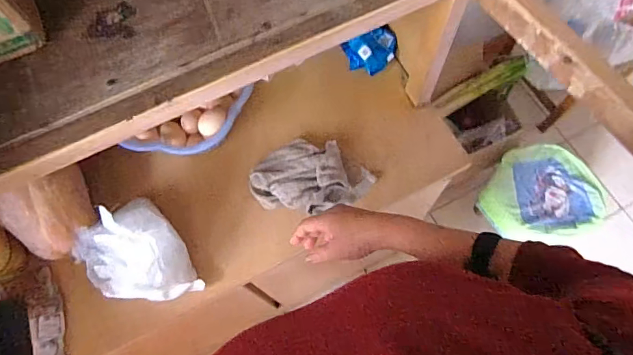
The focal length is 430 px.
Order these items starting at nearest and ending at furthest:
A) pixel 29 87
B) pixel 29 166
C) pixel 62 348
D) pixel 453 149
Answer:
1. pixel 29 166
2. pixel 29 87
3. pixel 62 348
4. pixel 453 149

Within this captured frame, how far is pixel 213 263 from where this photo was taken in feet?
2.382

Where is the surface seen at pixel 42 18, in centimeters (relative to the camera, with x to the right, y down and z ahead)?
(-34.1, -19.8, 53.1)

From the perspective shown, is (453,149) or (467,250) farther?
(453,149)

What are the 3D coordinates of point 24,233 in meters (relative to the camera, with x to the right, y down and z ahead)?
(-0.453, 0.087, 0.663)

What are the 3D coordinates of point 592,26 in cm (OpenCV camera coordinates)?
(79.8, -43.6, 123.7)

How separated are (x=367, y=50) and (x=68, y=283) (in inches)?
26.36

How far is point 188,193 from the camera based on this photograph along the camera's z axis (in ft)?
2.576

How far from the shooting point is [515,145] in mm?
1310

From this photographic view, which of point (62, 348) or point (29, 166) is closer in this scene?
point (29, 166)

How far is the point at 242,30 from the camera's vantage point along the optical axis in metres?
0.510

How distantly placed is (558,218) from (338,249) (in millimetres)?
974

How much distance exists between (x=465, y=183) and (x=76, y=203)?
118.0 centimetres

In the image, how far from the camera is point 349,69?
853 mm

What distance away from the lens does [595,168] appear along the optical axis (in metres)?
1.536

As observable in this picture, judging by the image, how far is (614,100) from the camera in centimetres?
43.1

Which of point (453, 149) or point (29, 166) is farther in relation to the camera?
point (453, 149)

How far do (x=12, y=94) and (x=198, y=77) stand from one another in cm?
22.0

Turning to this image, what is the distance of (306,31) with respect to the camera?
0.514 metres

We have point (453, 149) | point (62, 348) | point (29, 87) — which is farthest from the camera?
point (453, 149)

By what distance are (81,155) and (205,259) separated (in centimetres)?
31.6

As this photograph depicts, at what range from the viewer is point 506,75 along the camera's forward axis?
139.9 centimetres

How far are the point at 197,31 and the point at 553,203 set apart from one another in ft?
3.783
